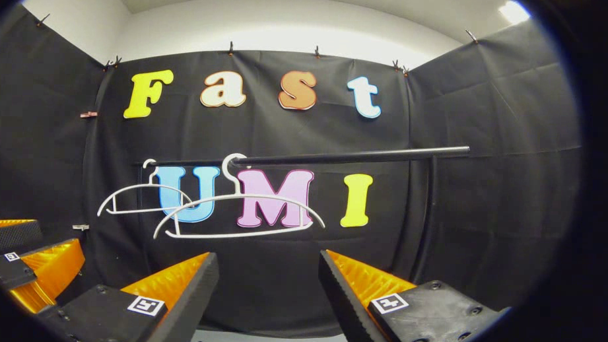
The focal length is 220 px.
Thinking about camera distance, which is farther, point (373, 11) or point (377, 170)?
point (373, 11)

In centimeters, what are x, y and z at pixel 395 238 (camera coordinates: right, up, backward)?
(50.8, -41.5, -102.8)

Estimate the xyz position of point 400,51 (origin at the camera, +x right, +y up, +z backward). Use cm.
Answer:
(97.9, 123.1, -154.8)

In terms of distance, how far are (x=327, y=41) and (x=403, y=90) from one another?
27.01 inches

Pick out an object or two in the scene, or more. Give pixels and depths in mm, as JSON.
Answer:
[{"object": "black rail", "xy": [350, 157], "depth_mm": 317}]

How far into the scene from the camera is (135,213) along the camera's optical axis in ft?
2.407

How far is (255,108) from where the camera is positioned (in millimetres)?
935

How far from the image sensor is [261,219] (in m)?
0.868

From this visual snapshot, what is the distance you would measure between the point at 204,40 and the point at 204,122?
0.869 m

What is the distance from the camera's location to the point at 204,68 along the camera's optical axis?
892mm

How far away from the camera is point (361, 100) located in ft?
3.536

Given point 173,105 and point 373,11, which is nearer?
point 173,105

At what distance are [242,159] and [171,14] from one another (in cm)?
188.5

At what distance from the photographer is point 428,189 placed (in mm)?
974

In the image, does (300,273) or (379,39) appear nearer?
(300,273)

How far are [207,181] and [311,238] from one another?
54.3 centimetres

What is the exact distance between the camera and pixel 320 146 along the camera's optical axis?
992mm

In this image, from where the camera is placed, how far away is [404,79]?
1.207 metres
